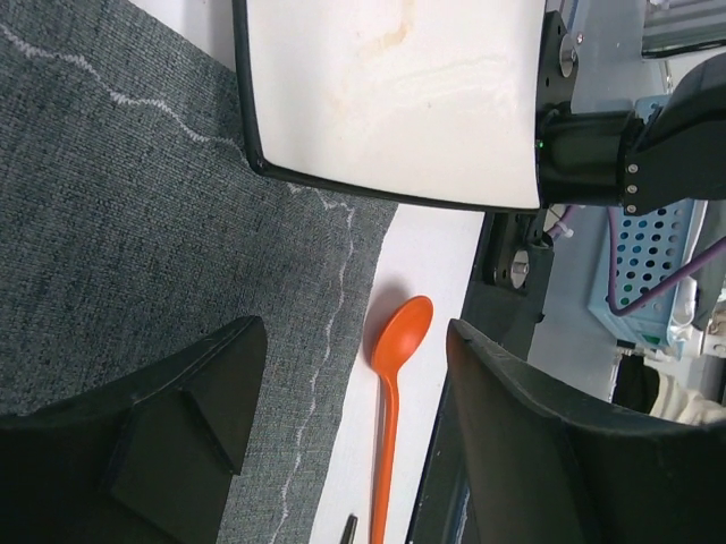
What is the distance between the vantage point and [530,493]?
0.067 meters

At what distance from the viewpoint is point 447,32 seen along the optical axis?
8.01 inches

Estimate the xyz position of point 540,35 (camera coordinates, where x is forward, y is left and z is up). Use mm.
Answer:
(277, -111, 159)

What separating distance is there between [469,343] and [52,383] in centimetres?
11.0

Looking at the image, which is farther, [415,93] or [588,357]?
[588,357]

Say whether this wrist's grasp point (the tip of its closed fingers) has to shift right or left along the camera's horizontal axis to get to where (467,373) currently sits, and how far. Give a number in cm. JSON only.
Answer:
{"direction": "right", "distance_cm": 3.0}

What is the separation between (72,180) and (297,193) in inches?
2.90

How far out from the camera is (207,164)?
0.136m

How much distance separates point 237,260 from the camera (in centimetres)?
15.0

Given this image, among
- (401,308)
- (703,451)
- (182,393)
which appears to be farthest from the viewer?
(401,308)

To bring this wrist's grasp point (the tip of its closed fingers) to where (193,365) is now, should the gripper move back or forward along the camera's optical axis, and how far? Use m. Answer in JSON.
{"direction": "back", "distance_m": 0.055}

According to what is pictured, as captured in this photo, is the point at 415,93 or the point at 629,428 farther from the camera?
the point at 415,93

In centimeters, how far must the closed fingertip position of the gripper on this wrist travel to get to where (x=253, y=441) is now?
6.4

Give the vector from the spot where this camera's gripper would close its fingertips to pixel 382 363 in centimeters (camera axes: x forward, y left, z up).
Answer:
(6.2, -1.1, -2.5)

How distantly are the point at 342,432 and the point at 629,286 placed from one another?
15.56 inches

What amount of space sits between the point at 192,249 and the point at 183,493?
77 mm

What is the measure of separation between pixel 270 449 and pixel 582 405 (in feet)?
0.440

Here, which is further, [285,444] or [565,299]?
[565,299]

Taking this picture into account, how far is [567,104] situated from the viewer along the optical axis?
0.313 meters

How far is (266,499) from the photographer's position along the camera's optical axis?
0.176 m

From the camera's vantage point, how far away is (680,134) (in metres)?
0.228

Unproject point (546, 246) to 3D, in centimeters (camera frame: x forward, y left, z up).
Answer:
(34.9, -14.3, 2.7)

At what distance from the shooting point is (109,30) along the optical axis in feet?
0.360

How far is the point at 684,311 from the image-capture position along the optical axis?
1.411 ft

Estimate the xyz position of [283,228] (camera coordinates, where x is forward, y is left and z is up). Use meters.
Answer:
(0.160, 0.032, 0.019)

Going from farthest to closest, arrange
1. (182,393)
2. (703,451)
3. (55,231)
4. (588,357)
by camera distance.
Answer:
(588,357), (55,231), (182,393), (703,451)

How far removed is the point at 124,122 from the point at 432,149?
124 mm
